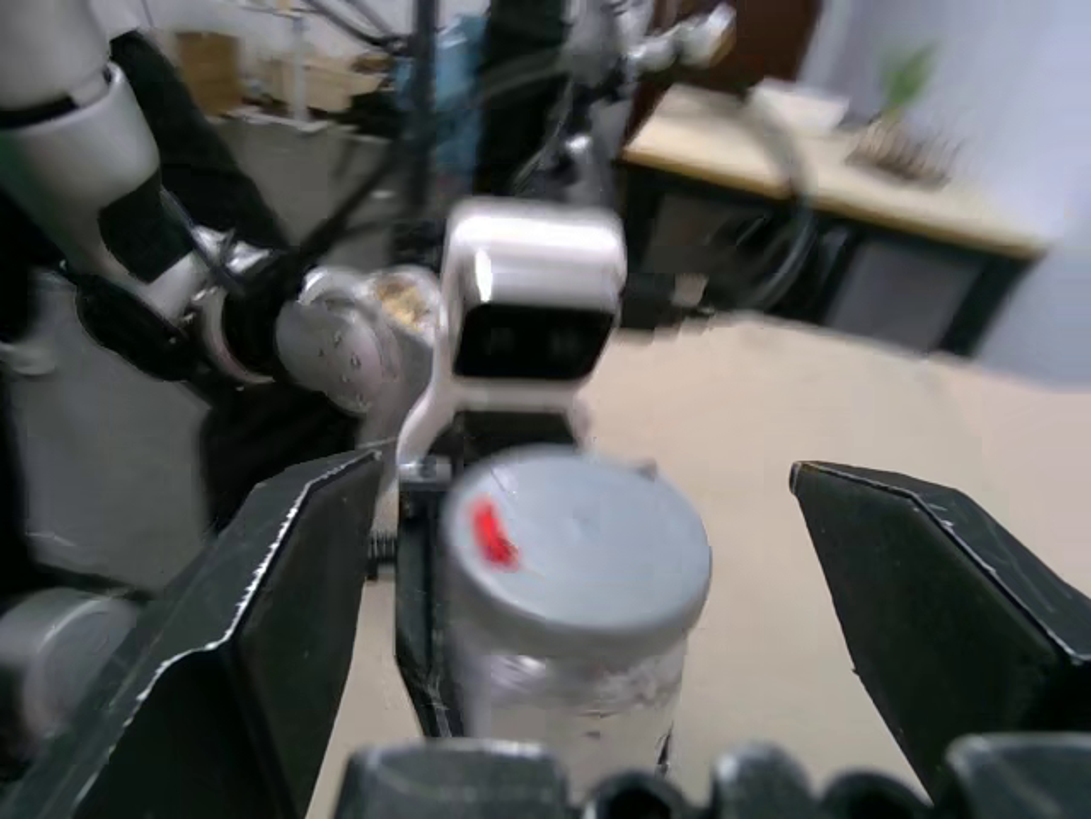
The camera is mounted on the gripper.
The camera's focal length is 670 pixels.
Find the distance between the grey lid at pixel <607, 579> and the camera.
4.4 in.

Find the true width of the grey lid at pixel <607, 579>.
1.8 in.

